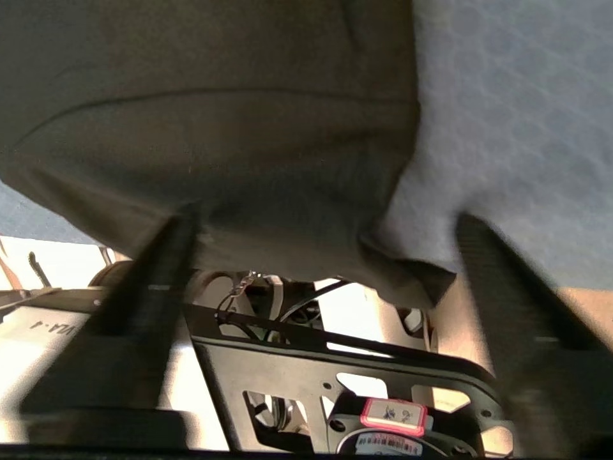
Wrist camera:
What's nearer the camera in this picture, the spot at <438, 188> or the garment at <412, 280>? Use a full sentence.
Of the spot at <438, 188> and the garment at <412, 280>, the lower depth value goes to the spot at <438, 188>.
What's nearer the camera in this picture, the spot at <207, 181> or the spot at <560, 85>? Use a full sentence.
Of the spot at <207, 181> and the spot at <560, 85>, the lower depth value goes to the spot at <560, 85>.
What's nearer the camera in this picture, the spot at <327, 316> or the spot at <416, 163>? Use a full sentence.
Of the spot at <327, 316> and the spot at <416, 163>, the lower depth value goes to the spot at <416, 163>.
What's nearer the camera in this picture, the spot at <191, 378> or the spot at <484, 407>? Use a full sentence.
Of the spot at <191, 378> and the spot at <484, 407>, the lower depth value goes to the spot at <484, 407>.
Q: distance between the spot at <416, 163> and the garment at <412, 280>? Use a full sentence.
As the crow flies, the spot at <416, 163> to the garment at <412, 280> is 0.048 m.
